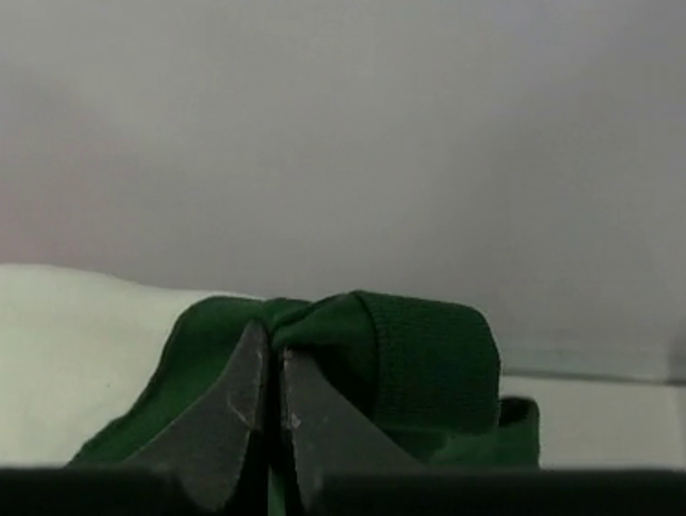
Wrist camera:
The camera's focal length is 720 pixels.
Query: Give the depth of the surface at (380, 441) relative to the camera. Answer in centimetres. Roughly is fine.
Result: 9 cm
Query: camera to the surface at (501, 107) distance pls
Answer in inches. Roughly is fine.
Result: 18 in
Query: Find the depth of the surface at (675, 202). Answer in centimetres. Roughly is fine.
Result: 48 cm
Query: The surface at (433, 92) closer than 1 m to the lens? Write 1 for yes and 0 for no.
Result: 1
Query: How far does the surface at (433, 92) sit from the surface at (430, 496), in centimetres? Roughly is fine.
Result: 43 cm
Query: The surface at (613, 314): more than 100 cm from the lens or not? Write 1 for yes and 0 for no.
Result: 0
